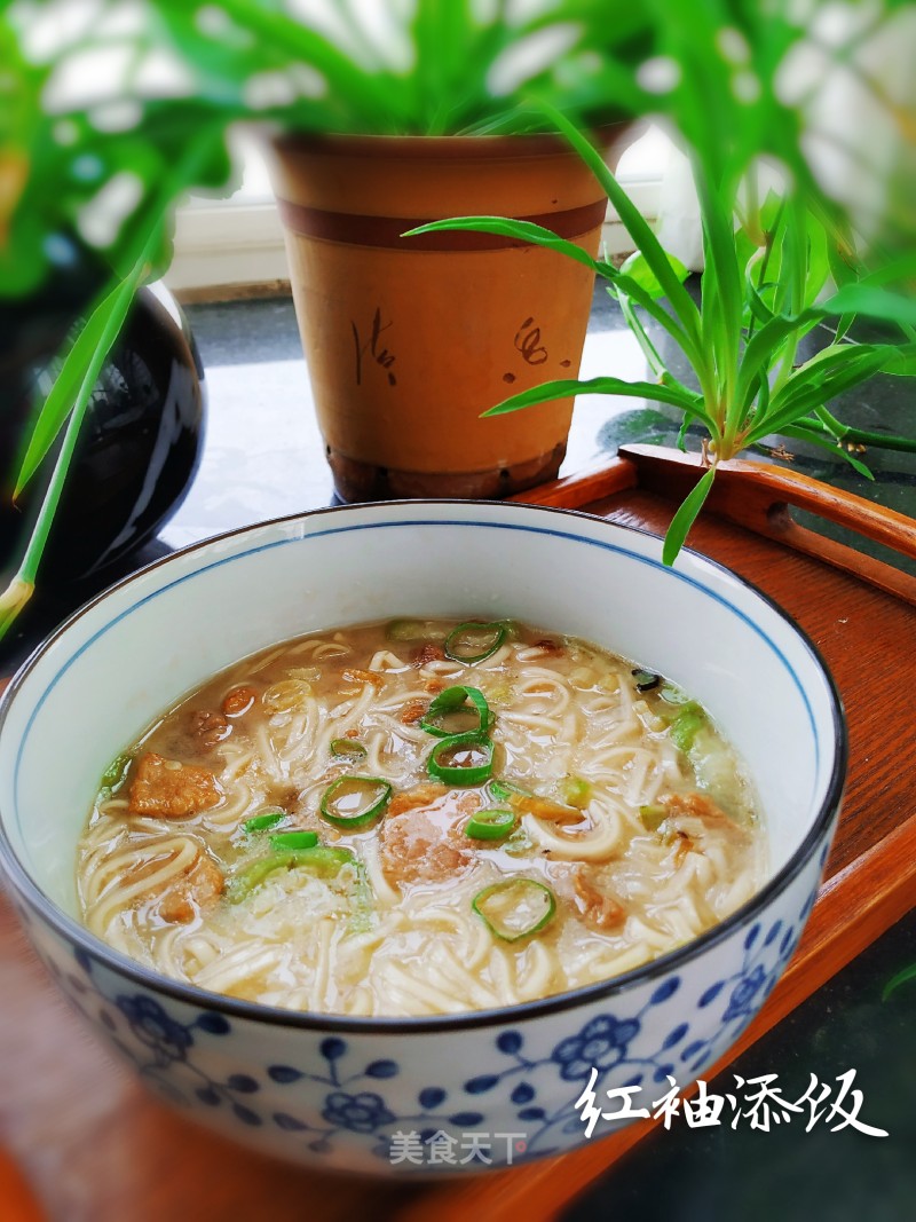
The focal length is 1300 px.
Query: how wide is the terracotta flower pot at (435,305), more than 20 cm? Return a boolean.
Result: False
